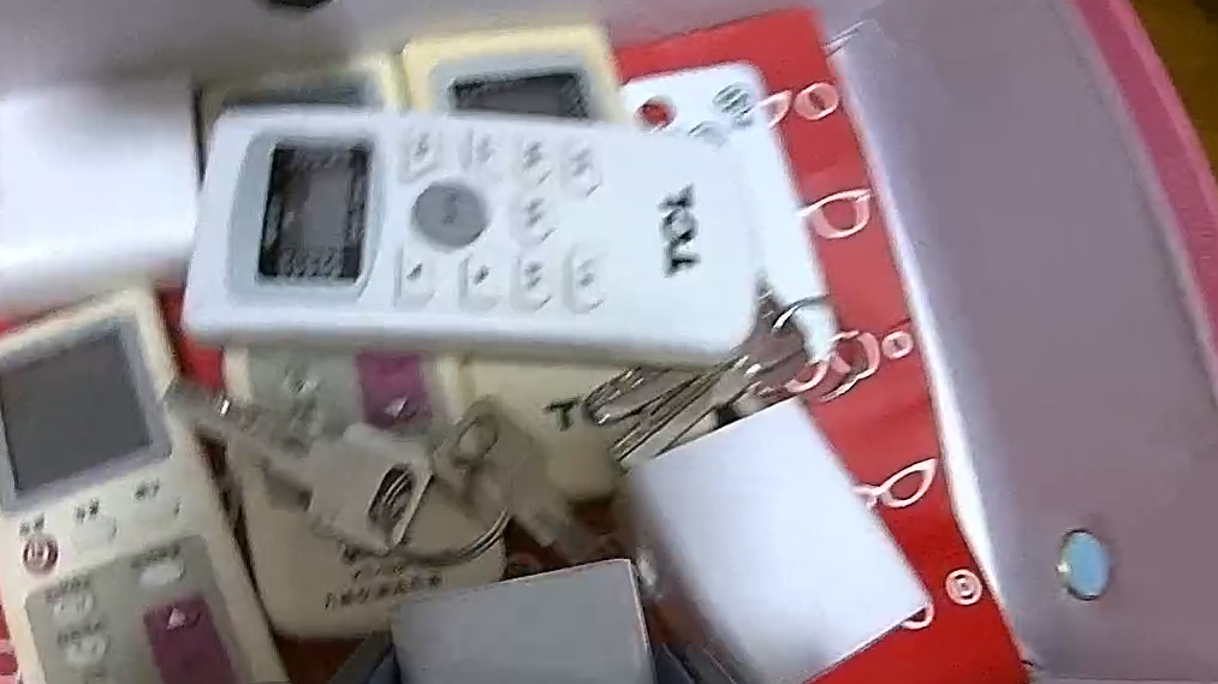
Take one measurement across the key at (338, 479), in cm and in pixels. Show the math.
True size ≈ 5.0 cm
Opposite edges: (198, 432), (418, 506)
Size in the image = √((418 − 198)² + (506 − 432)²) = 232 px
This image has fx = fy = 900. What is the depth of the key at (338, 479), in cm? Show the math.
Distance = focal length × true size / size in the image = 900 × 5.0 / 232 = 19.4 cm
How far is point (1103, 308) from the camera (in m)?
0.179
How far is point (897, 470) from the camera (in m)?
0.213
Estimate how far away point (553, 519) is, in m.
0.191
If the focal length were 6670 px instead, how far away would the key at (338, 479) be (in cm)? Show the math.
Distance = focal length × true size / size in the image = 6670 × 5.0 / 232 = 143.8 cm
